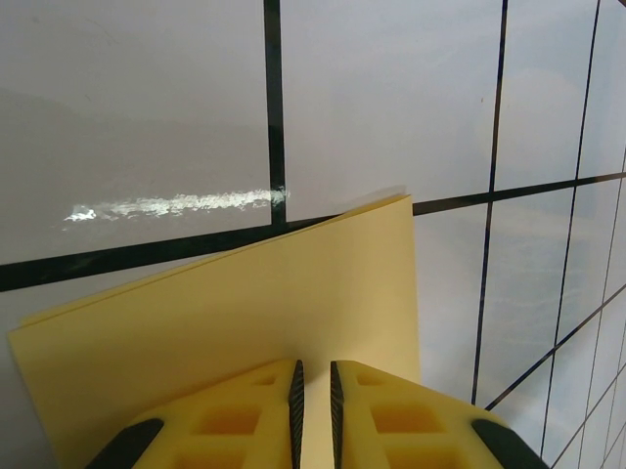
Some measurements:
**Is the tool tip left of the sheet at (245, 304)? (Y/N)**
N.

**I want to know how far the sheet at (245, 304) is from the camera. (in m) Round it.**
0.08 metres.

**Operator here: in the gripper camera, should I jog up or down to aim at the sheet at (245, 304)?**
Up.

